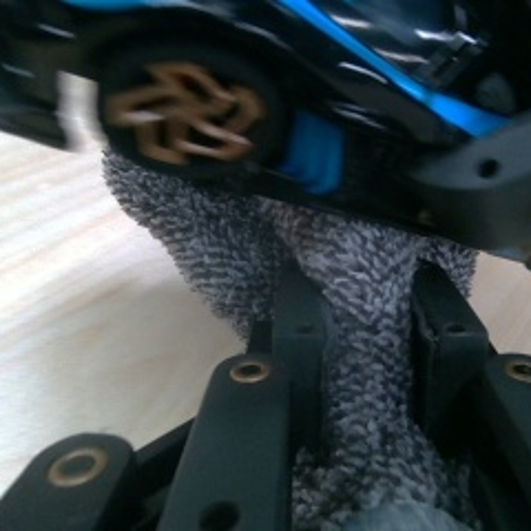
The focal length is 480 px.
Which one is less deep in the scene, the grey fuzzy cloth at [231, 237] or the car at [286, 100]?
Answer:
The car.
Would you say the bronze-spoked wheel at [189, 105] is wider than 0.8 cm? (Y/N)
Answer:
Y.
How far off is the bronze-spoked wheel at [189, 105] from whoever took this picture?
Answer:
5.1 cm.
